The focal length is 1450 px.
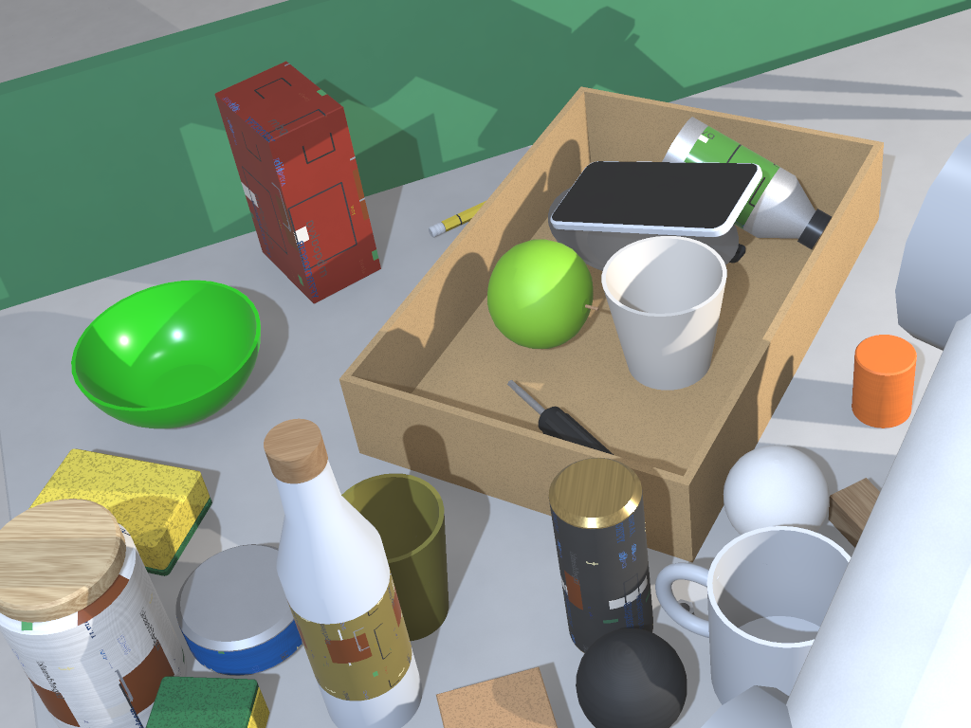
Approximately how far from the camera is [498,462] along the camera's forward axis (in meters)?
0.973

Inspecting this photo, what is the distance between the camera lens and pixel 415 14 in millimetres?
1263

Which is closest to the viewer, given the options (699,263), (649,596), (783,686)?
(783,686)

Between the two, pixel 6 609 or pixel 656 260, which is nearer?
pixel 6 609

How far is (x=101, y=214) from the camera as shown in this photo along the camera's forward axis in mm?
1285

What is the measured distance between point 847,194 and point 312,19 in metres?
0.475

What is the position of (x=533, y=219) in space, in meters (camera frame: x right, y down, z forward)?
(0.040, -0.119, 1.197)

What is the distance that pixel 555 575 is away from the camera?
0.947 metres

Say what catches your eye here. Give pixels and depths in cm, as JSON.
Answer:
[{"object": "ball", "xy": [632, 681], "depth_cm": 81.1}, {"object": "sponge", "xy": [137, 500], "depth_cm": 99.9}]

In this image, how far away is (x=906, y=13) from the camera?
1441mm

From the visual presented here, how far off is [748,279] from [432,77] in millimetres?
364

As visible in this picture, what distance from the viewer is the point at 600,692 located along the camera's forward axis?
32.14 inches

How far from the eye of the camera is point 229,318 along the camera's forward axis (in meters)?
1.135

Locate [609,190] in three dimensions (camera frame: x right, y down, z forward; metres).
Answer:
(0.096, -0.135, 1.126)

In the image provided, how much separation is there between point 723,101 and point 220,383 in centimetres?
54.9

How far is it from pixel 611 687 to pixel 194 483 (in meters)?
0.348

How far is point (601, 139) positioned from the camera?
1247mm

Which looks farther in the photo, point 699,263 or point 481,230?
point 481,230
